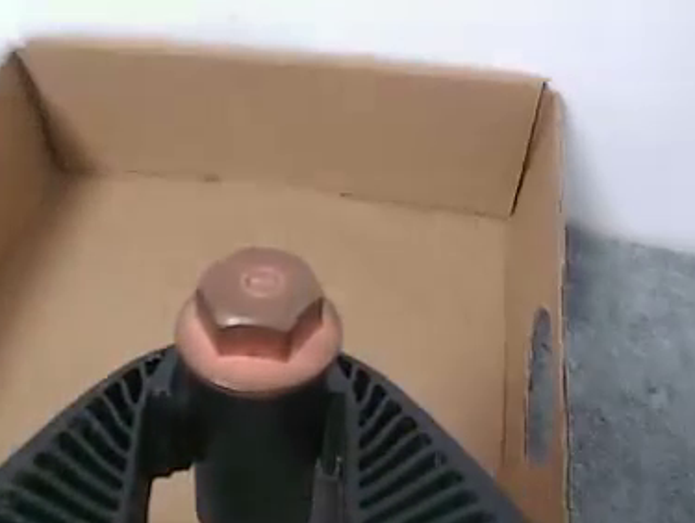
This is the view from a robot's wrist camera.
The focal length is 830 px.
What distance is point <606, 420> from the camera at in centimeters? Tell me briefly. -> That's 28.2 cm.
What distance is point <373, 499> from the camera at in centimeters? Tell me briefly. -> That's 9.9 cm.
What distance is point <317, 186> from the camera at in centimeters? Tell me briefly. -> That's 32.3 cm.
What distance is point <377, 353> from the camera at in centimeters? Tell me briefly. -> That's 29.2 cm.
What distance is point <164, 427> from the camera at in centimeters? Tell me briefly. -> That's 11.4 cm.
